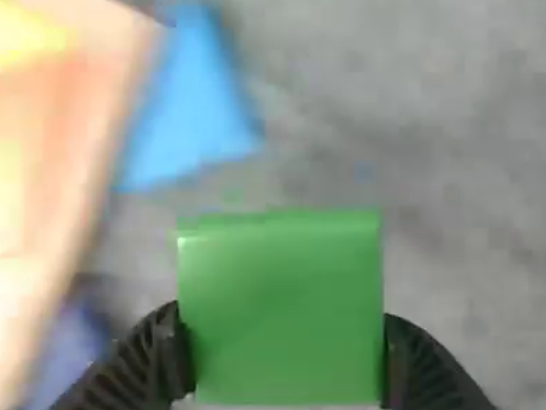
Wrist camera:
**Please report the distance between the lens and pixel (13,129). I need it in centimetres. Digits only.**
13.7

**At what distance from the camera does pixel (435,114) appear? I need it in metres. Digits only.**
0.148

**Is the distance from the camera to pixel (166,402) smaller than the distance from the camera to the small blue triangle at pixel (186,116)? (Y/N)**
Y

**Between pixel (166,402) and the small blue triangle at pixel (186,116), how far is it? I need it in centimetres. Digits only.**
6.3

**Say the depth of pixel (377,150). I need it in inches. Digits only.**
5.9

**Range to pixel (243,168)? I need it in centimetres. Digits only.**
15.1

